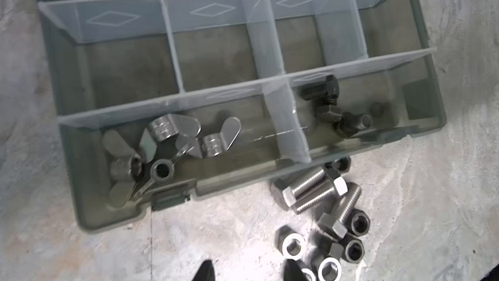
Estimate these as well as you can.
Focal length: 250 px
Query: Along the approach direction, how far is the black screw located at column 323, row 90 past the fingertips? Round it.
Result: 6in
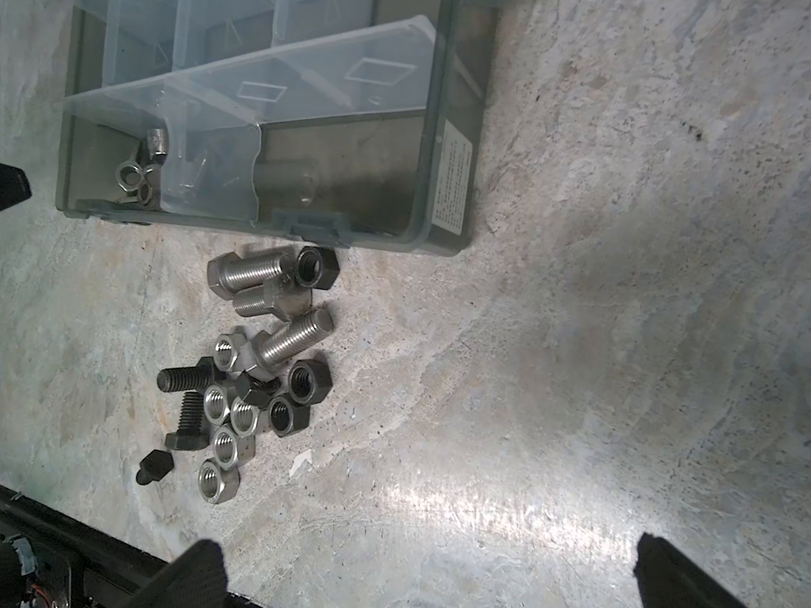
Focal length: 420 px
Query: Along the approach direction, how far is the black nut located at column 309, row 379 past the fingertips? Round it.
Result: 5in
